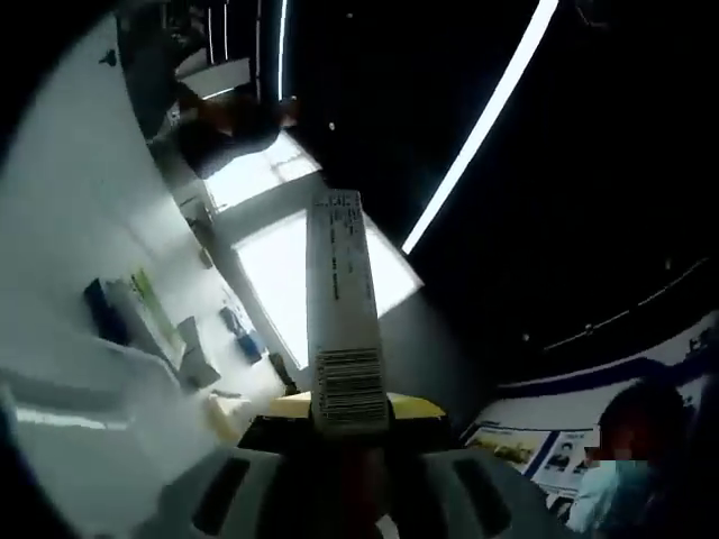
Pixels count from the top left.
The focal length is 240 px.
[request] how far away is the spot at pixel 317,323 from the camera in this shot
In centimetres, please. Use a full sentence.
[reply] In camera coordinates, the spot at pixel 317,323 has a depth of 9.5 centimetres.
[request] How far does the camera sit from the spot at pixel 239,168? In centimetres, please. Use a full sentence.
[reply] The depth of the spot at pixel 239,168 is 328.4 centimetres.
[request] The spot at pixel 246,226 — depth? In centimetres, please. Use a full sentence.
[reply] Measured from the camera, the spot at pixel 246,226 is 279.5 centimetres away.
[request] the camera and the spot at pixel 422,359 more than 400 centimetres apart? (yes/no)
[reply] No
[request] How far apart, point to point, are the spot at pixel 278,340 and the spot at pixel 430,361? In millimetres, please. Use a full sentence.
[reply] The distance of the spot at pixel 278,340 from the spot at pixel 430,361 is about 1637 millimetres.
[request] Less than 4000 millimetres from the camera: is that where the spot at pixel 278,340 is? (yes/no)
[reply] Yes
